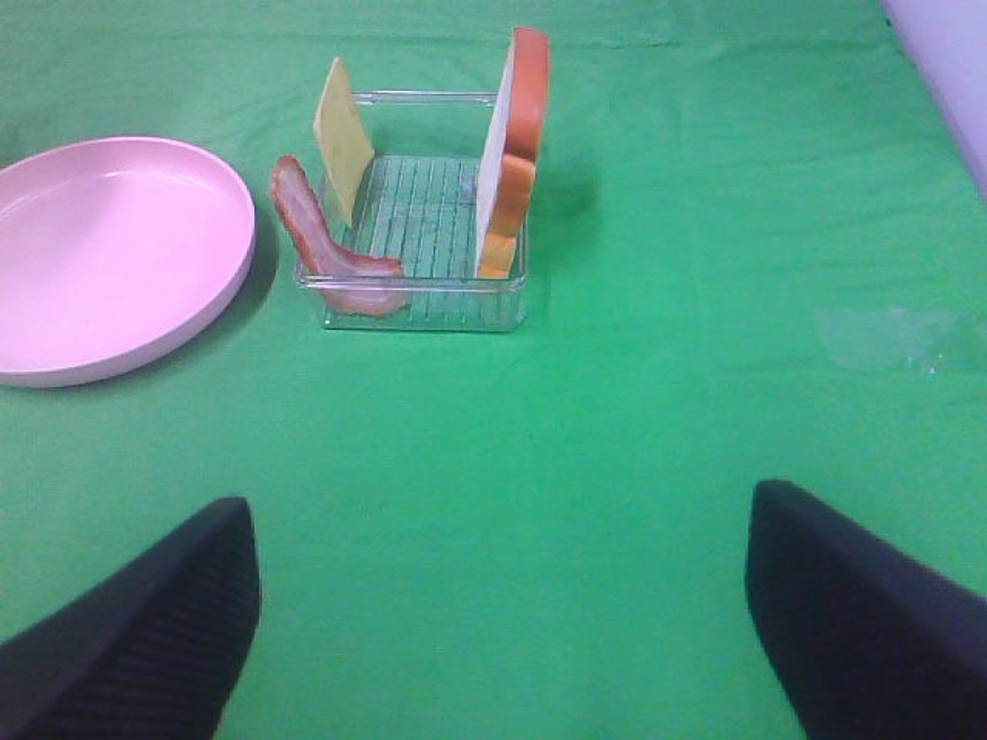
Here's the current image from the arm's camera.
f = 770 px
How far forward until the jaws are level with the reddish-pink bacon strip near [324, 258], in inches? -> 13.2 in
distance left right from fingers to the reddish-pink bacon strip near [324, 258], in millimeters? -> left 91 mm
